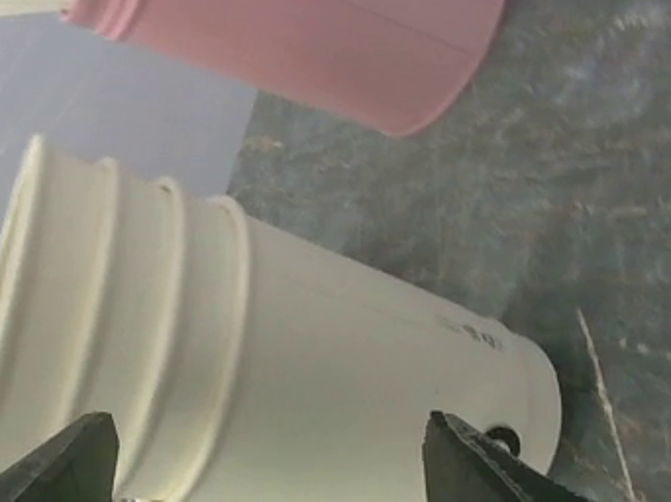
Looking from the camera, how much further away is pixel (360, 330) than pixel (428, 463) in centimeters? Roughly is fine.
5 centimetres
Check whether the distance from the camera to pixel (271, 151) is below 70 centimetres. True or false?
True
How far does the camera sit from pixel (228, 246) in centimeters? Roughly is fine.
18 centimetres
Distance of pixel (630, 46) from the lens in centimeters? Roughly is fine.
26 centimetres
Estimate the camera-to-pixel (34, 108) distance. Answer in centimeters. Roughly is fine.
56 centimetres
